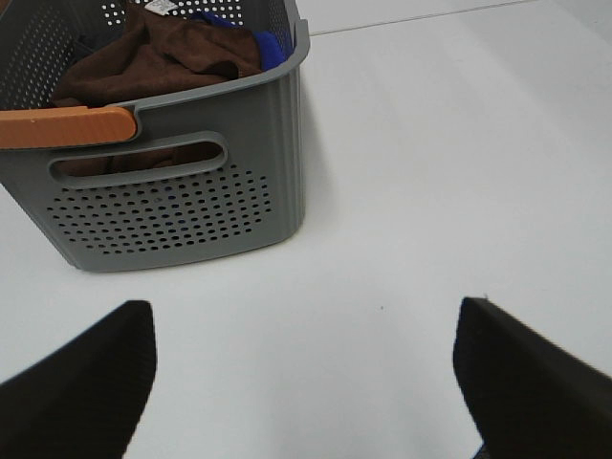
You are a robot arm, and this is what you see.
Q1. If the left half of the photo were blacked out, could you still see the orange handle?
A1. no

Q2. Where would the orange handle land, bottom or top, once the image is given a quarter-turn clockwise?
A2. top

